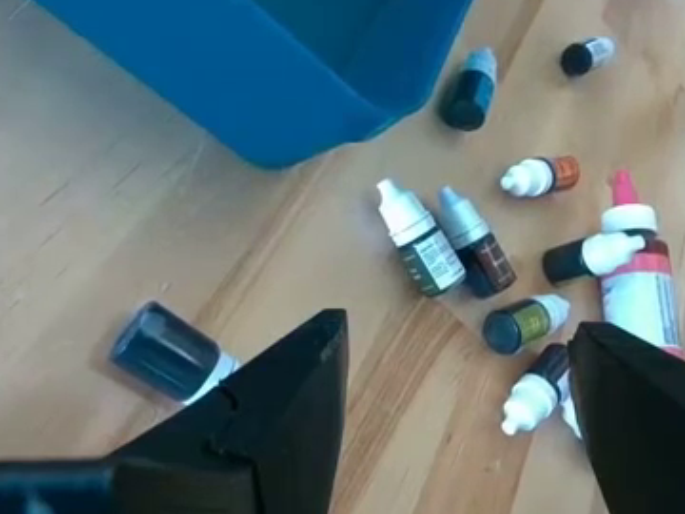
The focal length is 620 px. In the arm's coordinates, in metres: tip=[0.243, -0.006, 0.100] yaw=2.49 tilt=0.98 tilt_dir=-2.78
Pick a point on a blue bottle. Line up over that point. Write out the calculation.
Blue bottle: pixel (166, 351)
Going straight down, the gripper lands at: (215, 414)
Gap right in the image ~ -0.023 m
Gap up in the image ~ 0.012 m
Image right, in the arm's axes = (cos(yaw), sin(yaw)) = (cos(2.49), sin(2.49)) = (-0.795, 0.606)
Image up, in the arm's axes = (-sin(yaw), cos(yaw)) = (-0.606, -0.795)
Move = gap right * image right + gap up * image up = -0.023 * (-0.795, 0.606) + 0.012 * (-0.606, -0.795) = (0.011, -0.023) m
New position = tip + move = (0.243, -0.006) + (0.011, -0.023) = (0.254, -0.029) m
Length of the move = sqrt(0.011**2 + (-0.023)**2) = 0.025 m
Already lined up (within 0.02 m)? 0.025 >= 0.02, so no
